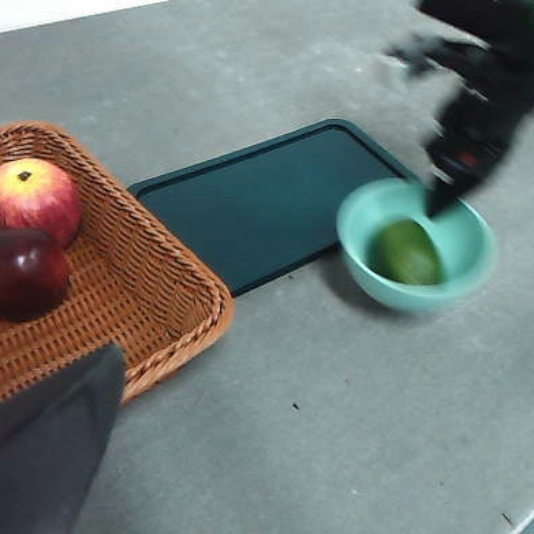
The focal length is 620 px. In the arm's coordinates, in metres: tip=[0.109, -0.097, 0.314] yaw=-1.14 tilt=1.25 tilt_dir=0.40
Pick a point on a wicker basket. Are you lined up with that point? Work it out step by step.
Wicker basket: at (114, 303)
Where the gripper would land if lowered straight down: below the picture
Error right in the picture ≈ -0.160 m
Error up in the picture ≈ 0.246 m
Picture right, in the arm's axes = (cos(yaw), sin(yaw)) = (cos(-1.14), sin(-1.14)) = (0.418, -0.909)
Picture up, in the arm's axes = (-sin(yaw), cos(yaw)) = (0.909, 0.418)
Move = error right × picture right + error up × picture up = -0.160 × (0.418, -0.909) + 0.246 × (0.909, 0.418) = (0.157, 0.248) m
Goal = tip + move = (0.109, -0.097) + (0.157, 0.248) = (0.266, 0.151) m
Distance to move = √(0.157² + 0.248²) = 0.294 m
Lined up (within 0.02 m)? 0.294 ≥ 0.02, so no
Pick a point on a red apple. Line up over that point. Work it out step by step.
Red apple: at (32, 198)
Where the gripper would land if lowered straight down: below the picture
Error right in the picture ≈ -0.220 m
Error up in the picture ≈ 0.284 m
Picture right, in the arm's axes = (cos(yaw), sin(yaw)) = (cos(-1.14), sin(-1.14)) = (0.418, -0.909)
Picture up, in the arm's axes = (-sin(yaw), cos(yaw)) = (0.909, 0.418)
Move = error right × picture right + error up × picture up = -0.220 × (0.418, -0.909) + 0.284 × (0.909, 0.418) = (0.166, 0.319) m
Goal = tip + move = (0.109, -0.097) + (0.166, 0.319) = (0.275, 0.222) m
Distance to move = √(0.166² + 0.319²) = 0.360 m
Already lined up (within 0.02 m)? 0.360 ≥ 0.02, so no
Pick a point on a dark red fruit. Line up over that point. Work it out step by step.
Dark red fruit: at (17, 273)
Where the gripper would land if lowered straight down: below the picture
Error right in the picture ≈ -0.211 m
Error up in the picture ≈ 0.224 m
Picture right, in the arm's axes = (cos(yaw), sin(yaw)) = (cos(-1.14), sin(-1.14)) = (0.418, -0.909)
Picture up, in the arm's axes = (-sin(yaw), cos(yaw)) = (0.909, 0.418)
Move = error right × picture right + error up × picture up = -0.211 × (0.418, -0.909) + 0.224 × (0.909, 0.418) = (0.115, 0.285) m
Goal = tip + move = (0.109, -0.097) + (0.115, 0.285) = (0.224, 0.188) m
Distance to move = √(0.115² + 0.285²) = 0.307 m
Already lined up (within 0.02 m)? 0.307 ≥ 0.02, so no
